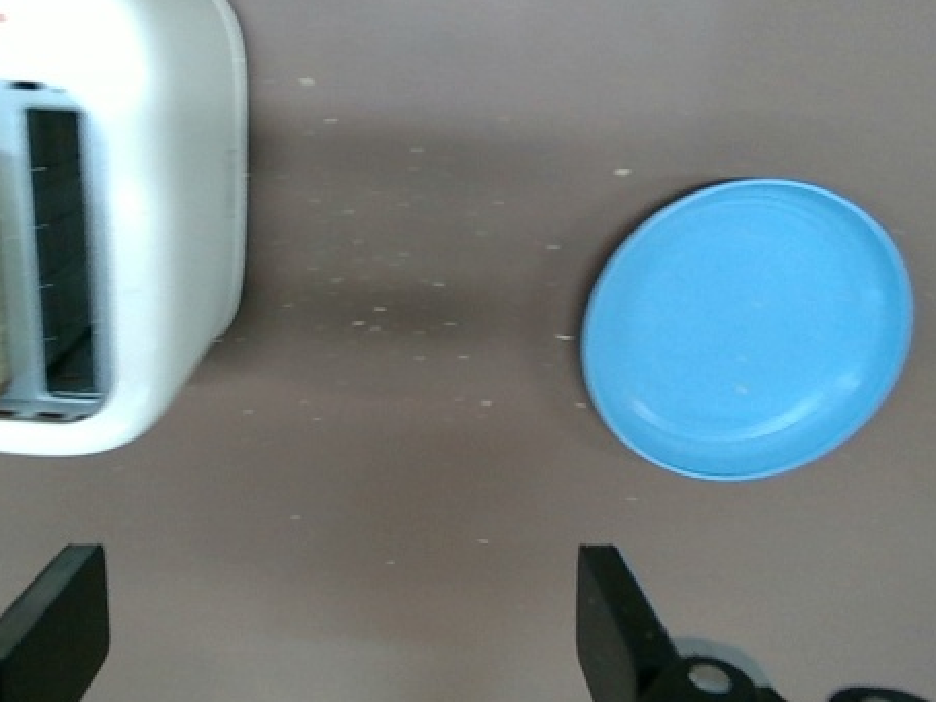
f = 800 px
The blue plate at pixel x=751, y=313 is the goal; which way does the toaster at pixel x=93, y=60 move relative to the camera: farther or closer?
Answer: farther
If the blue plate at pixel x=751, y=313 were picked up and set down at the toaster at pixel x=93, y=60, which way would it have moved across the image: left or right?
Answer: left
To reach the toaster at pixel x=93, y=60, which vertical direction in the picture must the blue plate at pixel x=751, y=313 travel?
Answer: up
